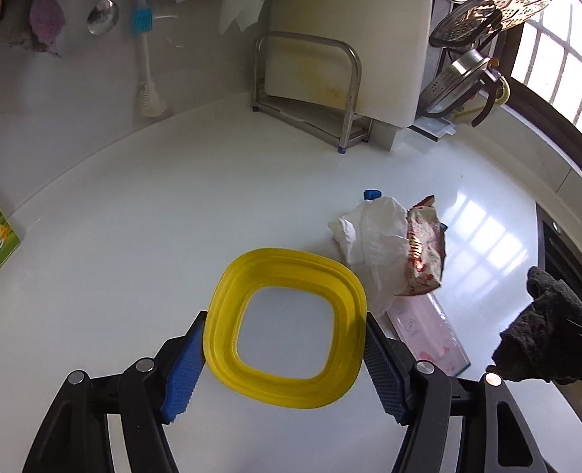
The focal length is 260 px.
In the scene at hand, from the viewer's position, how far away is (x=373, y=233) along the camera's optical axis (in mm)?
218

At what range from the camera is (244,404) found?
153 millimetres

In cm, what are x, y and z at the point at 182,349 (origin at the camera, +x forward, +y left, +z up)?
(8.2, 4.0, -4.2)

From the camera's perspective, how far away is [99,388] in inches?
2.22

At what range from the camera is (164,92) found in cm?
32.0

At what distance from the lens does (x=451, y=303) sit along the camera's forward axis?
21.8 cm

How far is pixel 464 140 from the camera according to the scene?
0.51 m

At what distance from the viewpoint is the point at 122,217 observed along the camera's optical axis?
0.26 meters

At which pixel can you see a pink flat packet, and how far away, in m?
[426,330], 0.193 m

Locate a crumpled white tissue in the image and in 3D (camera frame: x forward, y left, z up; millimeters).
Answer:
(372,230), at (219, -72, 6)

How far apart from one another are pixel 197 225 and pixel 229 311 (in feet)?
0.56

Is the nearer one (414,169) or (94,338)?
(94,338)

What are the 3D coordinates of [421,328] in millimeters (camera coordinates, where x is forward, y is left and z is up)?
(195, -117, -80)

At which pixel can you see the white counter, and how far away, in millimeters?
(160, 205), 275 millimeters

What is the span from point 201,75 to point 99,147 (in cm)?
20.1

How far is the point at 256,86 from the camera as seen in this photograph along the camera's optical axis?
1.372 feet

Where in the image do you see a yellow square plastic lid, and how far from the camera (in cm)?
[288,327], 19.6 cm

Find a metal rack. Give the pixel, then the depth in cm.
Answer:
[327, 76], 31.6 cm

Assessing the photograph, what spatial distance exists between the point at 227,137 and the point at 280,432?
39.5 centimetres

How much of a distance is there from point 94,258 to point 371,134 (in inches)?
17.58

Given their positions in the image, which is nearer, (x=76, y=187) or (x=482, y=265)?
(x=482, y=265)

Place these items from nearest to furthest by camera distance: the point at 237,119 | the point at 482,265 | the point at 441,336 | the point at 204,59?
the point at 441,336, the point at 482,265, the point at 204,59, the point at 237,119
